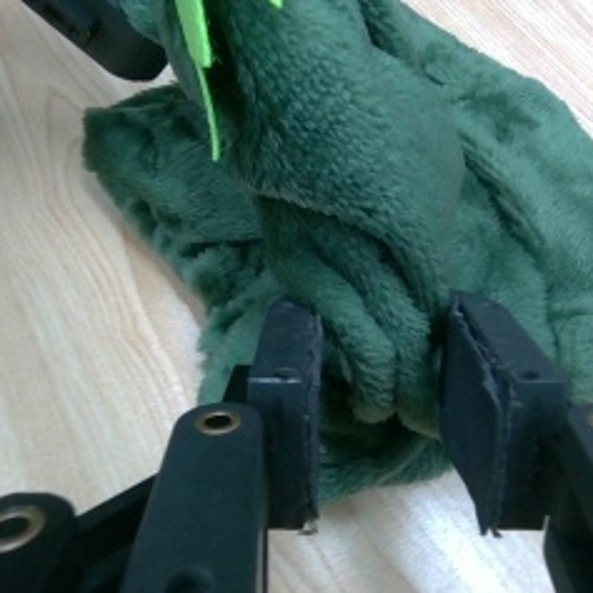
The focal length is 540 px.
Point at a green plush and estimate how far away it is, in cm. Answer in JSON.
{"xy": [411, 181], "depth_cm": 9.0}
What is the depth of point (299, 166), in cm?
8.9
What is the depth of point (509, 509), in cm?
7.7
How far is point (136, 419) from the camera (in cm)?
14.9
